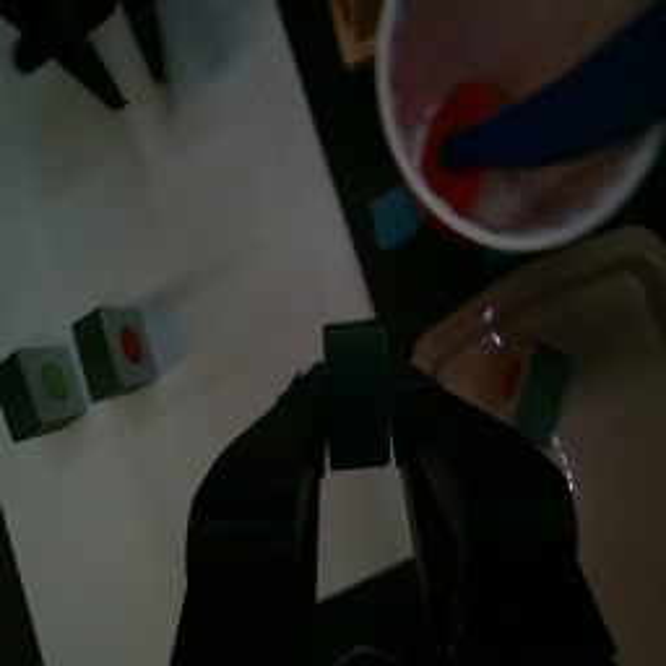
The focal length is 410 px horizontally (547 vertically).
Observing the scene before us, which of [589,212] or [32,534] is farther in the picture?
[32,534]

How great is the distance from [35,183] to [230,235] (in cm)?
13.9

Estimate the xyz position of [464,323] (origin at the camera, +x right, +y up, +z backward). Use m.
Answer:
(0.073, 0.004, -0.229)

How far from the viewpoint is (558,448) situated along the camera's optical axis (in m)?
0.230

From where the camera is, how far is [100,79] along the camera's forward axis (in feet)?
0.702

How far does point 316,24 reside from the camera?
0.812 feet

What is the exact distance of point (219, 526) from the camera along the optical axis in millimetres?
71

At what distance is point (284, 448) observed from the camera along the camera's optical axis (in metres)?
0.089

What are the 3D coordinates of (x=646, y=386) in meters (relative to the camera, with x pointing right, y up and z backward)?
(0.174, -0.022, -0.225)

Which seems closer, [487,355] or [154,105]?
[487,355]

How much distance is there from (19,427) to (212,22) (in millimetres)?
217

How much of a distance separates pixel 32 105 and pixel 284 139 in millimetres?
174

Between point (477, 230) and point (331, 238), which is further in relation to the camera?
point (331, 238)

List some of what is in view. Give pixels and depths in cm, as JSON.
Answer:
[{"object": "pink tray", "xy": [612, 326], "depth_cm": 22.7}, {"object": "red cup", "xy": [456, 196], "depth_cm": 19.8}, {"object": "dark worktop", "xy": [334, 133], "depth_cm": 24.6}]

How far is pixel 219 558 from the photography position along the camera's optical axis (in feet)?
0.229

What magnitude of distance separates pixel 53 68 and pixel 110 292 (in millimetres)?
119

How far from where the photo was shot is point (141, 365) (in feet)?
0.810

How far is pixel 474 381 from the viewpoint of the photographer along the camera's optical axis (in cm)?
23.6
